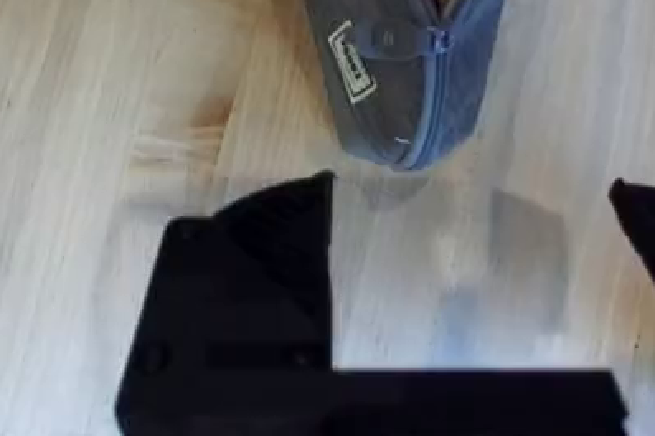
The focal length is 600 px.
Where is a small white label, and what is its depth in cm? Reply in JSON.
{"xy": [362, 85], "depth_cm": 29.6}
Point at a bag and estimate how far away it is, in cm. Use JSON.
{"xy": [405, 50], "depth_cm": 26.1}
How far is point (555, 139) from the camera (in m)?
0.344
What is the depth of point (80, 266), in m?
0.323
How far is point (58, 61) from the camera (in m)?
0.336
